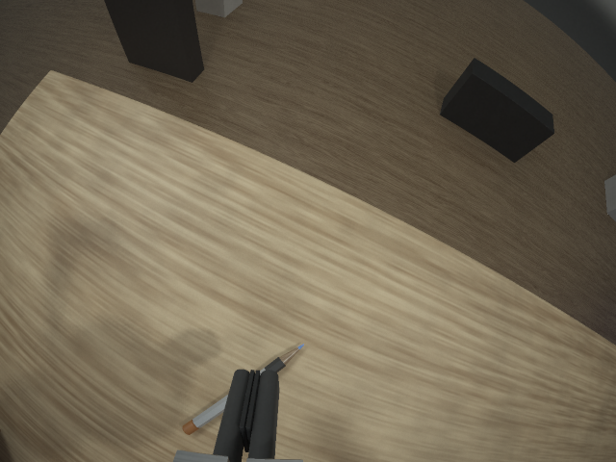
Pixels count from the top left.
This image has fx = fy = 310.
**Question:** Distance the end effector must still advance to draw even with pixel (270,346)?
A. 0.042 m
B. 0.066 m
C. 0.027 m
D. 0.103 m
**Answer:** B

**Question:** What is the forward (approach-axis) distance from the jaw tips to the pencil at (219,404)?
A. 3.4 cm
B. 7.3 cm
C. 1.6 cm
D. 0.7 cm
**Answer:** A

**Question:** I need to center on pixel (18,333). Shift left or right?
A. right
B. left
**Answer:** B

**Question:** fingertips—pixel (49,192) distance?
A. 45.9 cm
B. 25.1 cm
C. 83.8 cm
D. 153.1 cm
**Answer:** B

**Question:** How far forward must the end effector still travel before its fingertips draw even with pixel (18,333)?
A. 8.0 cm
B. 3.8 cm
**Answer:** B

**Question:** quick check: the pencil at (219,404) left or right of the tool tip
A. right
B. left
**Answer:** B

